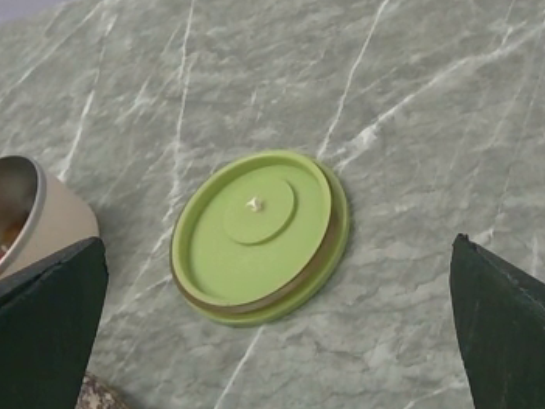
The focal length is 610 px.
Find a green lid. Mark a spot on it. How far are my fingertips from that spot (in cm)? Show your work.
Where the fingertips would meet: pixel (274, 255), depth ≈ 14.9 cm
Green lid: pixel (261, 235), depth ≈ 35.2 cm
Ahead = object depth - fingertip depth = 35.2 - 14.9 = 20.3 cm
Right of the fingertips ≈ -1.5 cm
Down from the fingertips ≈ 1.4 cm
Total distance = √(ahead² + right² + down²) = √(20.3² + (-1.5)² + 1.4²) = 20.4 cm
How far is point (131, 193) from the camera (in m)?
0.446
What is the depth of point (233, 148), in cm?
42.6
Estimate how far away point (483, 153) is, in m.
0.336
